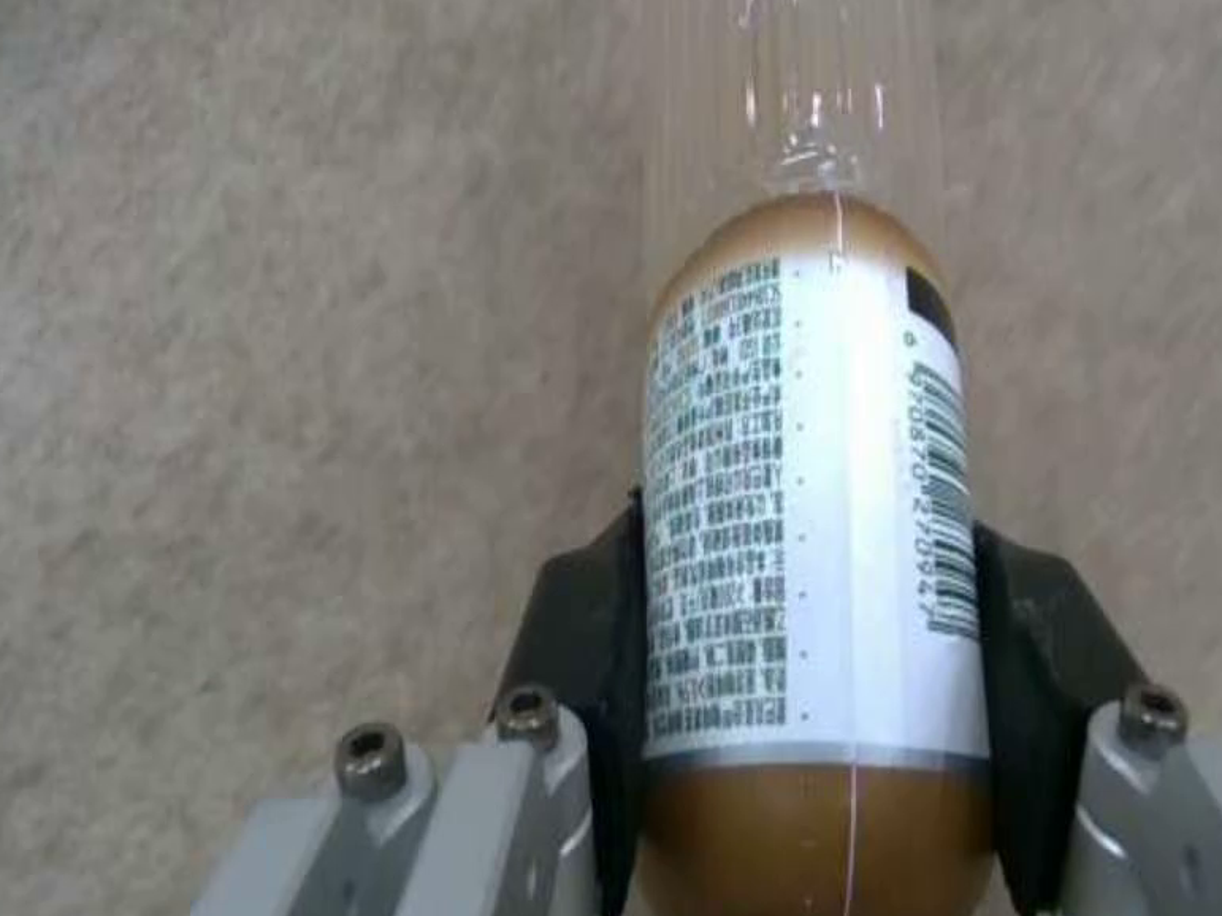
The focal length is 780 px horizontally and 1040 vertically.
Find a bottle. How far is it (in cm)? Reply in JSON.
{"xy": [815, 861], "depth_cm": 9.0}
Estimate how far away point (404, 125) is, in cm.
20.7
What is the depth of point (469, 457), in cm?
17.0
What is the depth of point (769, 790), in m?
0.092
